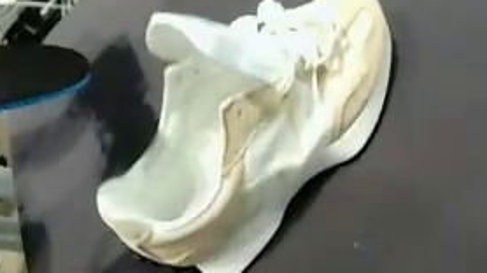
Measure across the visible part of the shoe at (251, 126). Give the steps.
True size: about 15.2 cm
Edge pixels: (164, 100), (353, 157)
Apparent size = sqrt((353 - 164)^2 + (157 - 100)^2) = 197 px
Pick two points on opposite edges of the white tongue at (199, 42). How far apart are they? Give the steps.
True size: about 8.9 cm
Edge pixels: (148, 31), (285, 61)
Apparent size = sqrt((285 - 148)^2 + (61 - 31)^2) = 140 px
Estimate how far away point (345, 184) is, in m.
0.281
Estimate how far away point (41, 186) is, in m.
0.526
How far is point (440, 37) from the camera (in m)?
0.285
